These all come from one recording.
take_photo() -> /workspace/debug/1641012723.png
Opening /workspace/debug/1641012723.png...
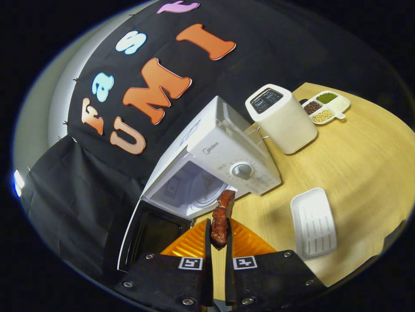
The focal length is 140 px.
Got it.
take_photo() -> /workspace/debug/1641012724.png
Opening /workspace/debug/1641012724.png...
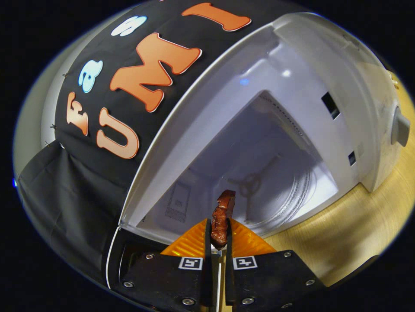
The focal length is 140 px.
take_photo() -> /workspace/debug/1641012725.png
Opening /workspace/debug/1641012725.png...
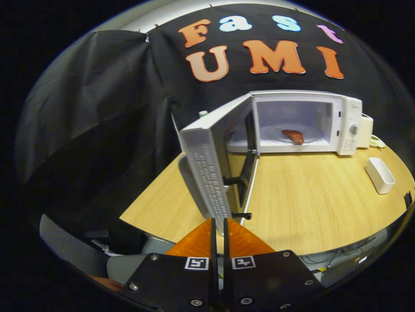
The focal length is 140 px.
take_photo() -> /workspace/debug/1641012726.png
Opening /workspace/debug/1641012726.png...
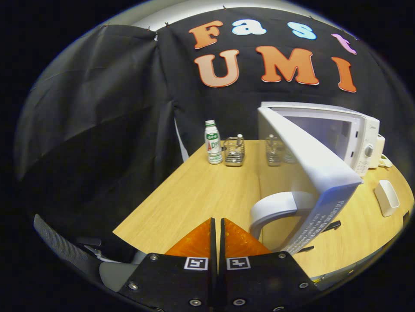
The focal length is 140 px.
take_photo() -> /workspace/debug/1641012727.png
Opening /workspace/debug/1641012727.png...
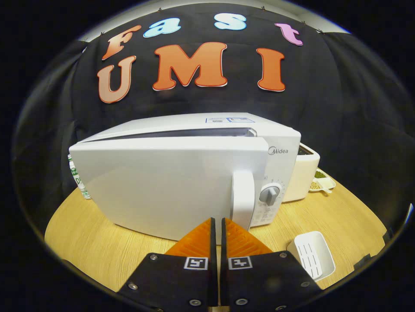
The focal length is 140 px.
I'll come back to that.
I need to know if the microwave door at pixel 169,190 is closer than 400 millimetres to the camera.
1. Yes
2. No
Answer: 1. Yes
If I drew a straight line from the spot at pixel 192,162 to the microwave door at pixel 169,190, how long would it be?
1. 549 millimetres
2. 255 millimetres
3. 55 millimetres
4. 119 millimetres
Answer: 3. 55 millimetres
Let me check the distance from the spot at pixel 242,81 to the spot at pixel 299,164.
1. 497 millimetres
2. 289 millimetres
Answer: 1. 497 millimetres
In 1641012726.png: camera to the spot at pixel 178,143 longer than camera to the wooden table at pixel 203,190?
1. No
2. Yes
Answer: 2. Yes
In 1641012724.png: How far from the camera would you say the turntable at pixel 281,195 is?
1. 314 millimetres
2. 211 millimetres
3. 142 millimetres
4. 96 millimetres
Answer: 2. 211 millimetres
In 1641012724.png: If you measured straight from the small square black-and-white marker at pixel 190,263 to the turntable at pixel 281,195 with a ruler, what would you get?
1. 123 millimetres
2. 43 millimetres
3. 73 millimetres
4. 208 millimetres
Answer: 4. 208 millimetres
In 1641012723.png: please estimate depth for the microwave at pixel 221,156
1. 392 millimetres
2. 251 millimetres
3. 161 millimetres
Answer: 2. 251 millimetres
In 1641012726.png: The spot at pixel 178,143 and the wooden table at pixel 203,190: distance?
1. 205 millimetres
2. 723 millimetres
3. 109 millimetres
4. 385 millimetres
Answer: 2. 723 millimetres
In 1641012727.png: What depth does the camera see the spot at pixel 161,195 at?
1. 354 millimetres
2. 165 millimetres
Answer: 2. 165 millimetres
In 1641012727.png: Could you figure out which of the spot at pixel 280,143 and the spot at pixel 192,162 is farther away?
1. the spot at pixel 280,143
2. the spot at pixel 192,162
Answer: 1. the spot at pixel 280,143
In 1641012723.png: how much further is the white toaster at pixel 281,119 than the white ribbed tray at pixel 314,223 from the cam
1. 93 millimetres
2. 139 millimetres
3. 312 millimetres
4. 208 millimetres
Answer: 1. 93 millimetres
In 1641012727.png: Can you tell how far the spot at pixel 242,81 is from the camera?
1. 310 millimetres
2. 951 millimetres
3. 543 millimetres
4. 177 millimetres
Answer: 3. 543 millimetres
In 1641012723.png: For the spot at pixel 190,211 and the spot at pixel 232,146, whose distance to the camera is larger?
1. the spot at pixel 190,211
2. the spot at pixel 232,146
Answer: 1. the spot at pixel 190,211
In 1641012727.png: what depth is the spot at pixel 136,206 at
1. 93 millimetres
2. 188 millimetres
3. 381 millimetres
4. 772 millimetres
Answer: 2. 188 millimetres
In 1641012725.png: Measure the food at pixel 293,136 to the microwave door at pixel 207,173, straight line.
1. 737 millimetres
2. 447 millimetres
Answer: 2. 447 millimetres
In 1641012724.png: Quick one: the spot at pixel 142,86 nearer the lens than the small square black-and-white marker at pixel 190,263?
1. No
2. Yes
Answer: 1. No
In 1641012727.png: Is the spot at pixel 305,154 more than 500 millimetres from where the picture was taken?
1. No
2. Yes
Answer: 1. No
